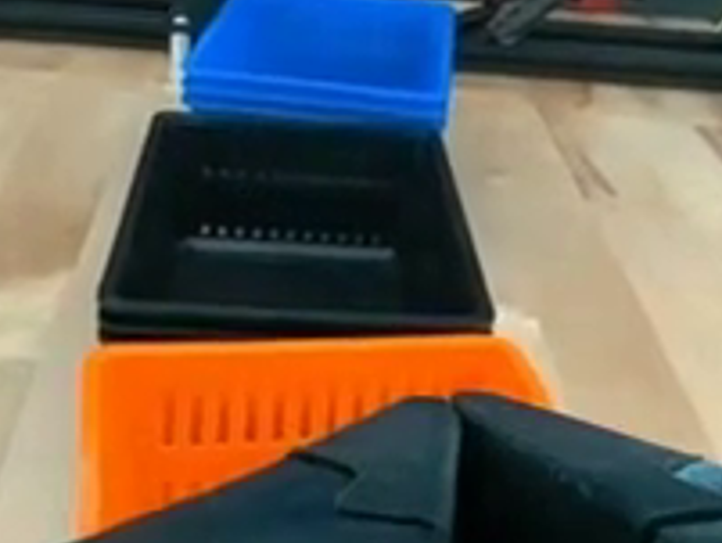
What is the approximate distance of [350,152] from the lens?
1.694 feet

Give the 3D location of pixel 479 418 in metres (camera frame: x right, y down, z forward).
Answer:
(0.009, 0.011, 0.091)

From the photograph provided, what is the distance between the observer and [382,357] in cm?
29.7

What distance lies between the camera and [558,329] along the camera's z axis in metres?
0.50

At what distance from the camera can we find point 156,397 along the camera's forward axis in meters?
0.30

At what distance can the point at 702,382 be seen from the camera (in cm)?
46.9

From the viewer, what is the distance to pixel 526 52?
0.82 meters

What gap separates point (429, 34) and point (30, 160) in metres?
0.22

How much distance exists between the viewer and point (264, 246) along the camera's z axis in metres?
0.50

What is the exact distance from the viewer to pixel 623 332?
0.50 meters

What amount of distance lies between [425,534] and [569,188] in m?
0.59

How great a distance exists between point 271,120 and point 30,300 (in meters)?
0.13

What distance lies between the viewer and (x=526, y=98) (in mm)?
769

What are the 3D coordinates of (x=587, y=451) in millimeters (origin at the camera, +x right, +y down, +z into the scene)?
(16, 12, 81)

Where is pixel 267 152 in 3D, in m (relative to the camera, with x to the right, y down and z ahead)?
(-0.042, -0.053, 0.514)
